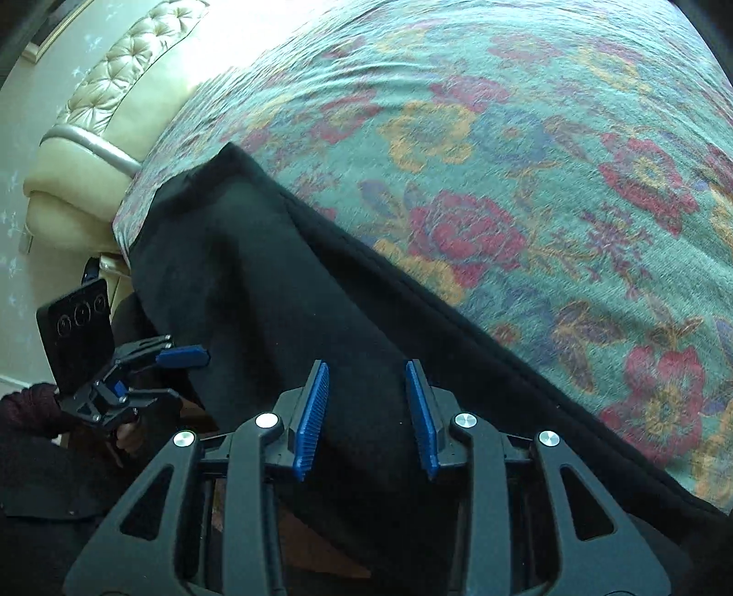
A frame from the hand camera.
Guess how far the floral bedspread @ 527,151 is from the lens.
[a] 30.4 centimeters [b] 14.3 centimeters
b
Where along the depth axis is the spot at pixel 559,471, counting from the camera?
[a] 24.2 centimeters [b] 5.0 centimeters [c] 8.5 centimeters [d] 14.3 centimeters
b
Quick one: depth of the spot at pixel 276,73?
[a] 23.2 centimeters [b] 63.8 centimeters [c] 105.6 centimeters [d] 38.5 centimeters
d
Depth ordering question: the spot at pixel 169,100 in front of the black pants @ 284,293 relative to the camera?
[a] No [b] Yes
a
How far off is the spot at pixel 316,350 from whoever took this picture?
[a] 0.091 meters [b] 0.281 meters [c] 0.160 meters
c
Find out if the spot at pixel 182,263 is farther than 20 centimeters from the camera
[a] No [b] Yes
b
